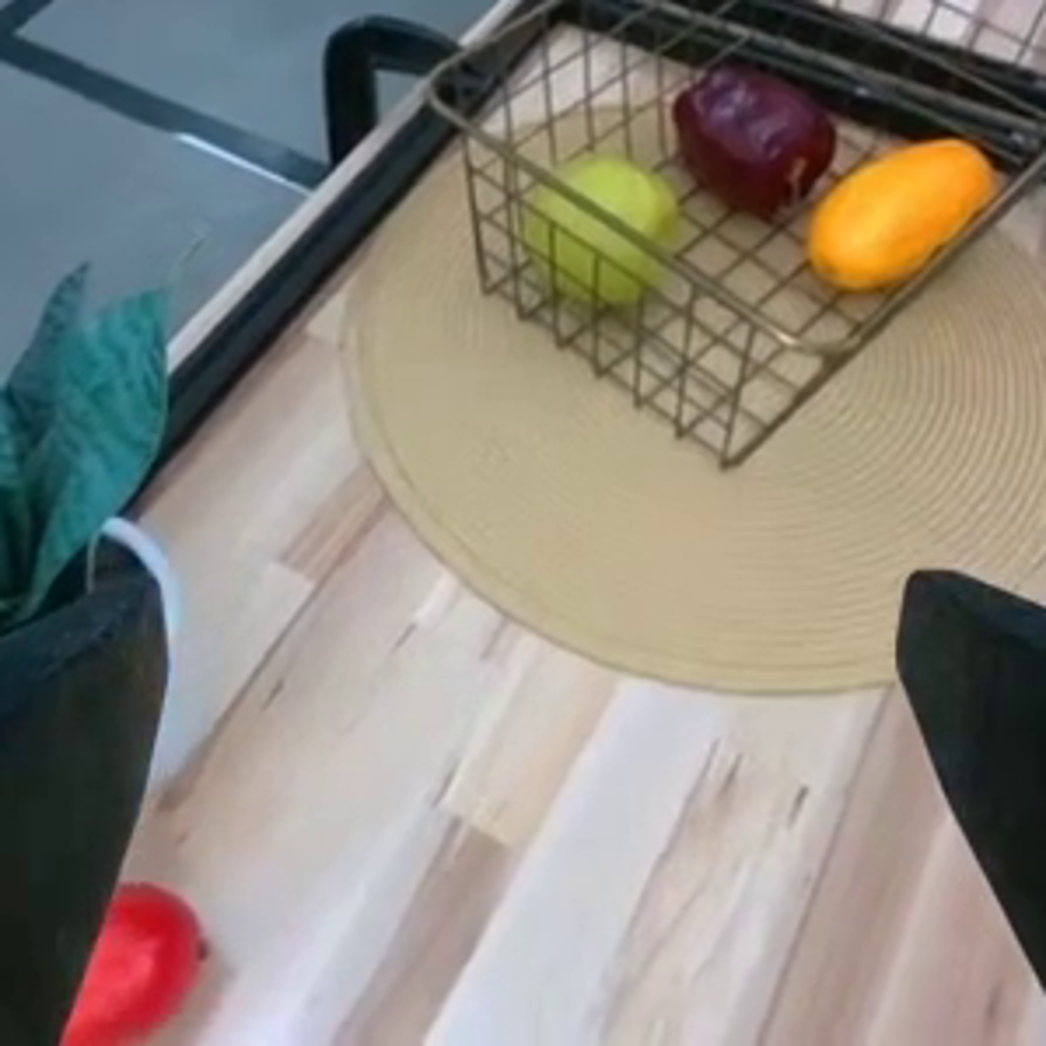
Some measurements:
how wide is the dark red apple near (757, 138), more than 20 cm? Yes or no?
no
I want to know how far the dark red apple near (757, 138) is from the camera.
58.1 cm
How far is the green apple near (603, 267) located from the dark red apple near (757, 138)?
12.0 cm
